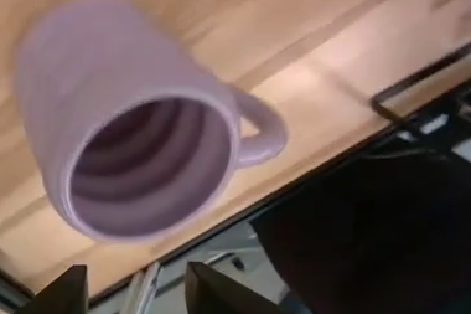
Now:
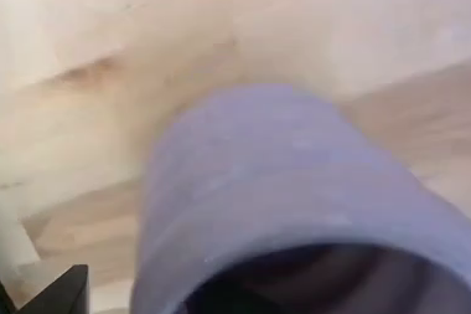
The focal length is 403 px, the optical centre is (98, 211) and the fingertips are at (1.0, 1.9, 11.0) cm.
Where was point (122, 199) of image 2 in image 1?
[9, 113]
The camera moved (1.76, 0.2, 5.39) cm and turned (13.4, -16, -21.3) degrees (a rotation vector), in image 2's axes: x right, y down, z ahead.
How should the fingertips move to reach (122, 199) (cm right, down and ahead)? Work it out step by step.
Same point in image 1: (9, 113)
Lens distortion: small
With the camera's turn undone = (9, 113) rotated by (-13.4, 16, 21.3) degrees = (145, 204)
Disparity in x = 145 - 122 = 23 px
Pixels from centre = 145 - 98 = 47 px
Depth = (focal length · move right - pixels from centre · move ahead) / disparity = (403 · 1.76 - 47 · 5.39) / 23 = (709.28 - 253.33) / 23 = 455.95 / 23 = 19.8 cm
Right of the camera = (x - centre x) · depth / focal length = (122 - 98) · 19.8 / 403 = 1.2 cm
Down from the camera = (y - centre y) · depth / focal length = (199 - 211) · 19.8 / 403 = -0.6 cm
Offset = (right, down, depth) - fingertips = (1.2, -0.6, 19.8) - (1.0, 1.9, 11.0) = (0.2, -2.5, 8.8) cm
Would closing now pinch that exact spot? no
